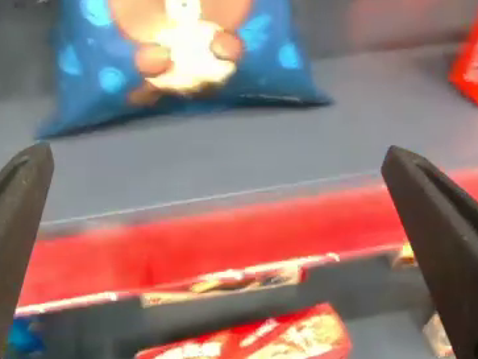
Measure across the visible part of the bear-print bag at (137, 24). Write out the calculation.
Actual size: about 15.7 cm
Opposite edges: (53, 35), (290, 7)
Apparent size = sqrt((290 - 53)^2 + (35 - 7)^2) = 239 px
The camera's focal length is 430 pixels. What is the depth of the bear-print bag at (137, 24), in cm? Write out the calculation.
Depth = focal length * actual size / apparent size = 430 * 15.7 / 239 = 28.2 cm
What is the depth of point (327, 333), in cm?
52.8
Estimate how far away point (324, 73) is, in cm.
35.6
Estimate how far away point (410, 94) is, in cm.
32.8
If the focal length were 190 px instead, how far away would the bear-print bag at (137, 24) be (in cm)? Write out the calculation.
Depth = focal length * actual size / apparent size = 190 * 15.7 / 239 = 12.5 cm
